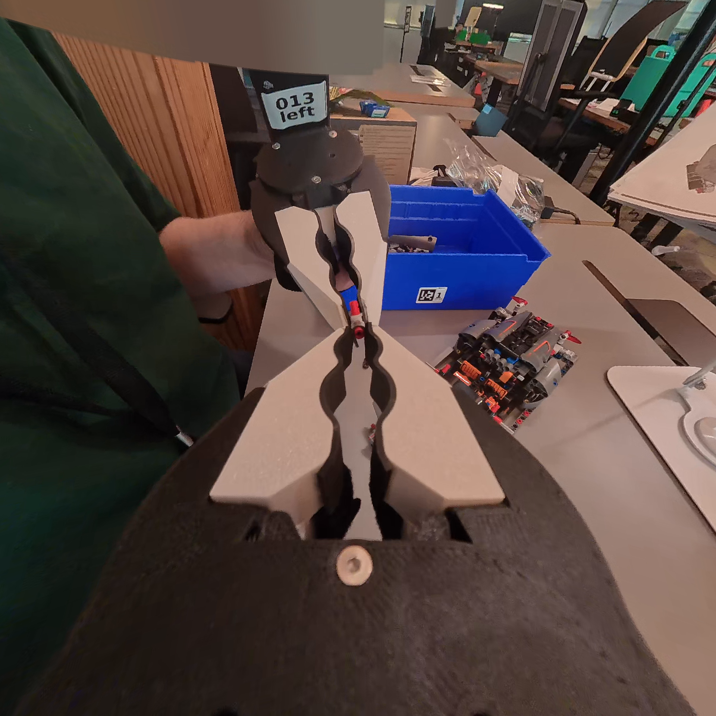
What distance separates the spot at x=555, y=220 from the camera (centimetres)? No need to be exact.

70 centimetres

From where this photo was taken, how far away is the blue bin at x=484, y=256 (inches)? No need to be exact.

15 inches

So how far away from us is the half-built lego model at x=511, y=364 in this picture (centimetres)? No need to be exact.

32 centimetres

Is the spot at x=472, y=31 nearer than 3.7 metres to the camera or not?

no

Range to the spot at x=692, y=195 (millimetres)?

293 millimetres

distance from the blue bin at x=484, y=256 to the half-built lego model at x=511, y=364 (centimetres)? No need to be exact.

15 centimetres

